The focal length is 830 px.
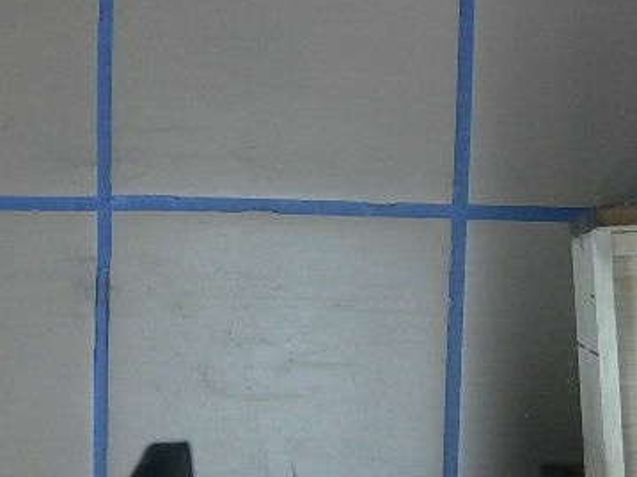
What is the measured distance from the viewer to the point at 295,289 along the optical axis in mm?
553

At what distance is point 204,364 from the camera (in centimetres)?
56.4

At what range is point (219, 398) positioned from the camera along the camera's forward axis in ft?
1.85

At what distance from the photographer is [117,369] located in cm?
57.4

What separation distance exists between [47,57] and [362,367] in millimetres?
297

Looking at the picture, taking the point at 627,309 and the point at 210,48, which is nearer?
the point at 627,309

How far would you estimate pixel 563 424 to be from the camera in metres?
0.53

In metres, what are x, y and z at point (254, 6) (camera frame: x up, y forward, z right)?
(0.153, 0.551, -0.042)

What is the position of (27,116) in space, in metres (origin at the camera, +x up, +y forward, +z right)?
(0.083, 0.578, -0.196)

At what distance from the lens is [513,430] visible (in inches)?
20.93

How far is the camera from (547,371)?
527 mm

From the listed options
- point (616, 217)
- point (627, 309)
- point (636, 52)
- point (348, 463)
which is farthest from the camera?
point (348, 463)

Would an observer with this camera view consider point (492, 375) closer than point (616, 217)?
No

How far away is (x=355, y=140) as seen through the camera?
54.3cm

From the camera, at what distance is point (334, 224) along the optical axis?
0.55 m

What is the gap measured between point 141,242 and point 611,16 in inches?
13.40

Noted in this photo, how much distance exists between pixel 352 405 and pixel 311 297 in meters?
0.08

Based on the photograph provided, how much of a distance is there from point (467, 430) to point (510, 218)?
5.55 inches

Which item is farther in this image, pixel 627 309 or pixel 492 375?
pixel 492 375

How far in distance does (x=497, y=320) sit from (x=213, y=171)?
0.21m

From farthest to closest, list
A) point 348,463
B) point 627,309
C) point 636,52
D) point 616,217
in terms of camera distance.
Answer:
point 348,463
point 636,52
point 627,309
point 616,217

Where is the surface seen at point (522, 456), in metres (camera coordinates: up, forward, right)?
(-0.143, 0.531, 0.133)

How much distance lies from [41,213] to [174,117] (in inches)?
4.45
